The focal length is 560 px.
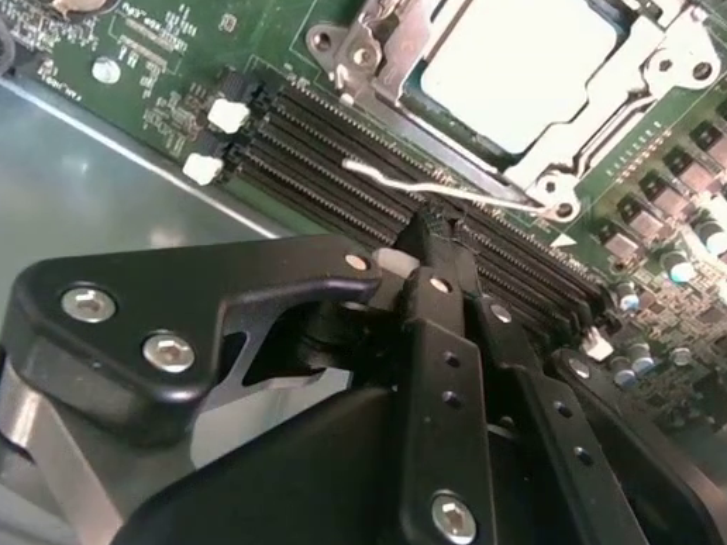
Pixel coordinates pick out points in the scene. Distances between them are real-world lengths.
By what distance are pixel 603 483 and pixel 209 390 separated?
56 millimetres

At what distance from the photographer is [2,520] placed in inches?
9.79

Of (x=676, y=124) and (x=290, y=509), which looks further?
(x=676, y=124)

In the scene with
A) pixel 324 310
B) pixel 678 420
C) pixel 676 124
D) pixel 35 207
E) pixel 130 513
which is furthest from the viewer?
pixel 678 420

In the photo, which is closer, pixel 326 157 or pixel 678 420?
pixel 326 157

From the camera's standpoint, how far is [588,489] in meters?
0.073

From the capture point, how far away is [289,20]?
16.1 cm

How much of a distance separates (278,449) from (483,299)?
68mm

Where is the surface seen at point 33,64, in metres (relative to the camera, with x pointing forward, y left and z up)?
(0.178, 0.102, 0.065)

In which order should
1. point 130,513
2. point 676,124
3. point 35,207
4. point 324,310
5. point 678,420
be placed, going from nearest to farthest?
point 130,513, point 324,310, point 676,124, point 35,207, point 678,420

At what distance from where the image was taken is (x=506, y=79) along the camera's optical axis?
0.507 feet

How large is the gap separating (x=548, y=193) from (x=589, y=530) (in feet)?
0.411

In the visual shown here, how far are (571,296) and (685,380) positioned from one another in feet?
0.225

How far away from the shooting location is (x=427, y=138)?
0.574 ft

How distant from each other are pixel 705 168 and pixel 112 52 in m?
0.184

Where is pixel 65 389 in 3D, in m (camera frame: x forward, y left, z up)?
(0.069, 0.036, -0.014)

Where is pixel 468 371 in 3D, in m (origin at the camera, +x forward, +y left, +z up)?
(0.090, -0.017, -0.016)

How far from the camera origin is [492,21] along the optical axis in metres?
0.147

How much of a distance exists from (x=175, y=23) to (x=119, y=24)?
0.017 metres

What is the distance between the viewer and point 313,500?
0.214 ft

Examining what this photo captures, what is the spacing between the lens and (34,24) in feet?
0.567

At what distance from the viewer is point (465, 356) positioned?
3.68 inches
